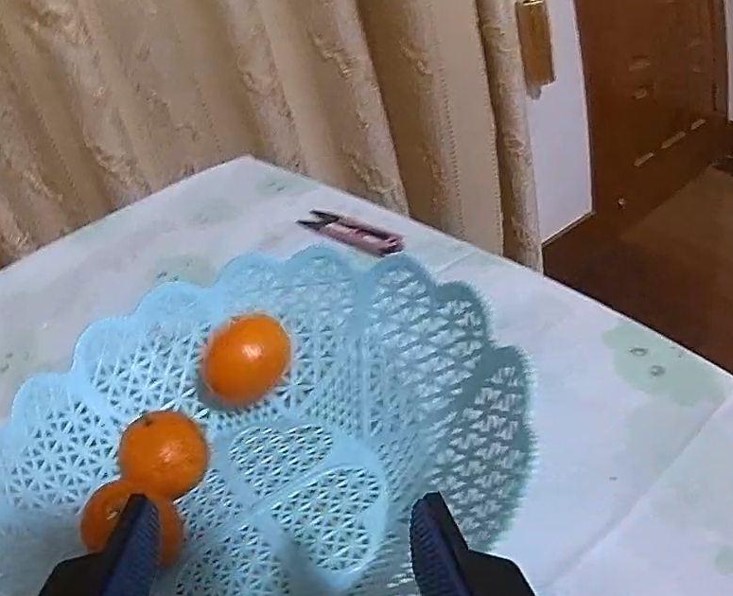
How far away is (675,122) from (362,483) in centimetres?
193.2

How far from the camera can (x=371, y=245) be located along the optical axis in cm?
37.0

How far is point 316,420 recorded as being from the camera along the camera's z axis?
0.835 feet

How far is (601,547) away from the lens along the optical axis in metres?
0.178

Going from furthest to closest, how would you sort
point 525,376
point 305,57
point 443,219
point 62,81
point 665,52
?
point 665,52
point 443,219
point 305,57
point 62,81
point 525,376

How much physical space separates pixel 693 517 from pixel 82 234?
0.506 m

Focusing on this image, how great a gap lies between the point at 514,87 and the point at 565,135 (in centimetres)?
48.4

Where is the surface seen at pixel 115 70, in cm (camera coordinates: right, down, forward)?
(-32.2, -31.4, 68.5)

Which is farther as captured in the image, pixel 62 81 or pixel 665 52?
pixel 665 52

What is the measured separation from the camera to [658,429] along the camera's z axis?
0.213 meters

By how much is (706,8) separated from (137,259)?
211.4 centimetres

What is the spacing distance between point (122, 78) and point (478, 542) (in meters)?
0.747

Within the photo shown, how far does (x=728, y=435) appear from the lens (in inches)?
7.91

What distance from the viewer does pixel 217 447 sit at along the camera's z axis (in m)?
0.251

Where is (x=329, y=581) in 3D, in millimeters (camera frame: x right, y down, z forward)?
(-11, 98, 185)

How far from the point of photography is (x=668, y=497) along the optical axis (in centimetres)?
18.6

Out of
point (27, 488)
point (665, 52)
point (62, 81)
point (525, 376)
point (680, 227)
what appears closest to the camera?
point (525, 376)

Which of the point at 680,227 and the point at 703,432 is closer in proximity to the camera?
the point at 703,432

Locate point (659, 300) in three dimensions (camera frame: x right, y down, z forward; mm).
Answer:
(804, -12, 1446)

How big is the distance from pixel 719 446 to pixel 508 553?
0.100 m

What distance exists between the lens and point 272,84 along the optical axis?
75.6cm

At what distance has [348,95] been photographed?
0.821 m
